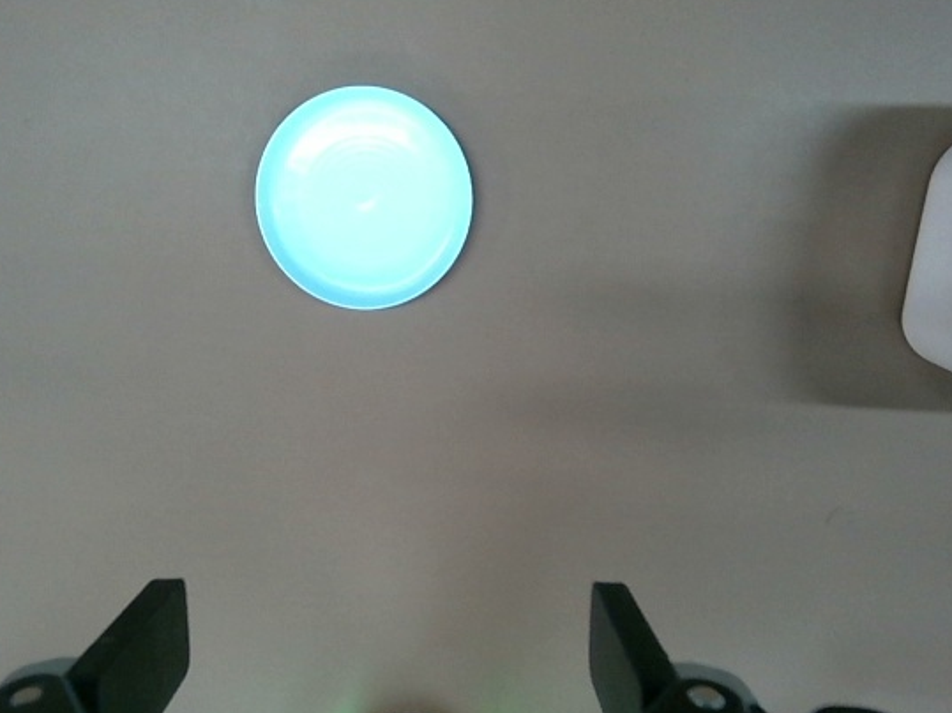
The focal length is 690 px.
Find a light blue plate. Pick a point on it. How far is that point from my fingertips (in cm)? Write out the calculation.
Where the fingertips would meet: at (388, 621), depth ≈ 16.4 cm
Light blue plate: at (364, 186), depth ≈ 58.7 cm
Forward = object depth - fingertip depth = 58.7 - 16.4 = 42.3 cm
Right of the fingertips ≈ -4.7 cm
Down from the fingertips ≈ -21.3 cm
Straight-line distance = sqrt(forward^2 + right^2 + down^2) = sqrt(42.3^2 + (-4.7)^2 + (-21.3)^2) = 47.6 cm
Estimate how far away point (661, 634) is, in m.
0.683
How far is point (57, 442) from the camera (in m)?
0.672
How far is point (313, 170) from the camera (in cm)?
58.6
